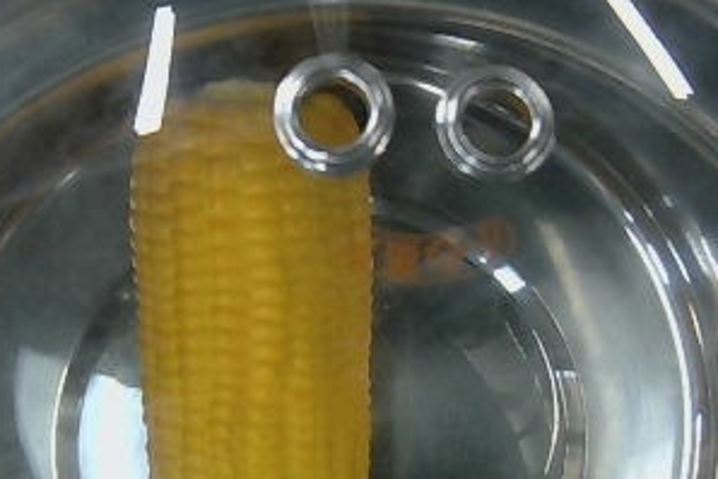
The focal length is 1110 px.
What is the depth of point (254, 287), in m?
0.221
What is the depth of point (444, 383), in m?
0.287
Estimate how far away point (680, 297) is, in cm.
25.6
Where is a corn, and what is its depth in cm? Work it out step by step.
Pixel: (251, 249)
Opposite edges: (143, 361), (370, 349)
Apparent size = √((370 − 143)² + (361 − 349)²) = 227 px
Physical size ≈ 4.8 cm
Distance = focal length × physical size / apparent size = 1110 × 4.8 / 227 = 23.5 cm
